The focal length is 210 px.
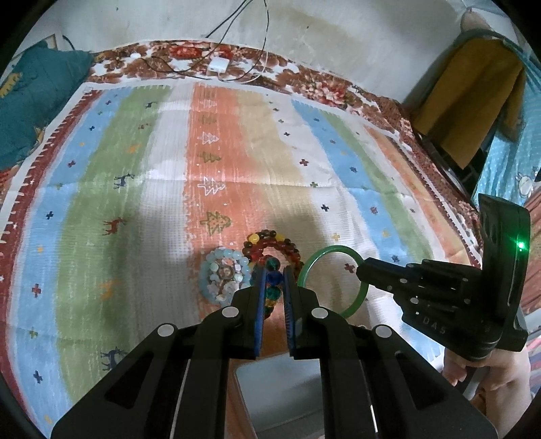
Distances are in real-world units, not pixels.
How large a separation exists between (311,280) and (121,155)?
36.5cm

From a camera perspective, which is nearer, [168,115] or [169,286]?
[169,286]

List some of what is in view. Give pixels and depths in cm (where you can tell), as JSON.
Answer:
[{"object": "striped cloth", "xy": [237, 152], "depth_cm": 36.6}, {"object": "pale blue bead bracelet", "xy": [216, 279]}, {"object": "multicoloured bead bracelet", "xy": [273, 285]}, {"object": "mirrored lid", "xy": [281, 388]}]

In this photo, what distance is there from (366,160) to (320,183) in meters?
0.251

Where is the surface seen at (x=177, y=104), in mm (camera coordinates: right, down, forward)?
(-230, -283, 395)

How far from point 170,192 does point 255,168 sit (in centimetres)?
15.5

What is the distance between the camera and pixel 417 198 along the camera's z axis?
560 mm

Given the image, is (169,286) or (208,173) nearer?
(169,286)

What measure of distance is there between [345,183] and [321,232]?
0.159 meters

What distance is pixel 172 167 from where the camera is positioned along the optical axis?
0.294 m

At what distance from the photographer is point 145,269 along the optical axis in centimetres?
20.0

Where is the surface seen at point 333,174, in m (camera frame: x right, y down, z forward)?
(0.128, -0.105, 0.428)

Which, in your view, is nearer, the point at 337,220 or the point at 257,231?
the point at 257,231

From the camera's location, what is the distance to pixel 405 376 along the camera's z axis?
0.138 feet

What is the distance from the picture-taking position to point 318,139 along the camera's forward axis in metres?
0.504

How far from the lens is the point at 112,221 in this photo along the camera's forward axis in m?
0.211

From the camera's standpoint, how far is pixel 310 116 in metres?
0.582

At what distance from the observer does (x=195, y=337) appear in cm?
6.5
